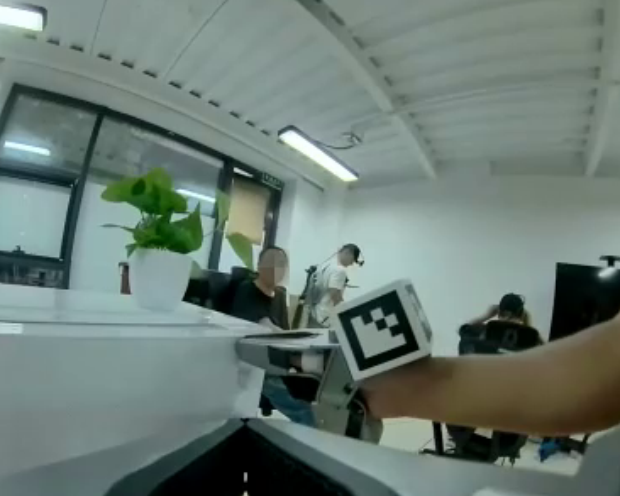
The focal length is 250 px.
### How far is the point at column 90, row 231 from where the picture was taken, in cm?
I'd say 196.0 cm.

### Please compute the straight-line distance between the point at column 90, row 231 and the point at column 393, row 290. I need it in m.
2.797 m or so.

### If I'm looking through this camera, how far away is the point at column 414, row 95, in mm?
I'd say 2260 mm.

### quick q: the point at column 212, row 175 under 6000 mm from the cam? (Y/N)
Y.

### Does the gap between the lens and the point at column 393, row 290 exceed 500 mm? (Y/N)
N.

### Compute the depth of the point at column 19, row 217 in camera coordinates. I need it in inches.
56.4 in, roughly.

